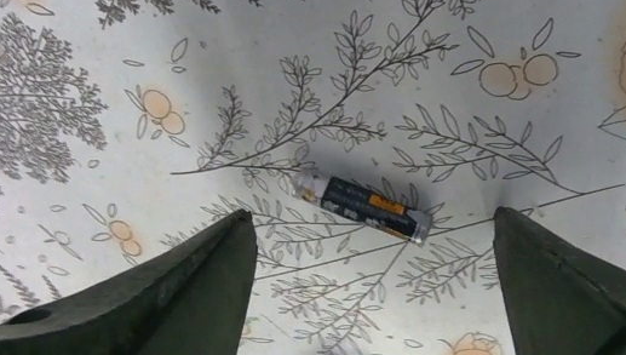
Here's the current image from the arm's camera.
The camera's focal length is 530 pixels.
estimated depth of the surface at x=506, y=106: 13.0 cm
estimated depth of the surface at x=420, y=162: 14.8 cm
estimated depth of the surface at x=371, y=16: 13.2 cm
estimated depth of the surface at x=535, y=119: 12.9 cm
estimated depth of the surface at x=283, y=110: 15.6 cm
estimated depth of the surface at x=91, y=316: 7.9 cm
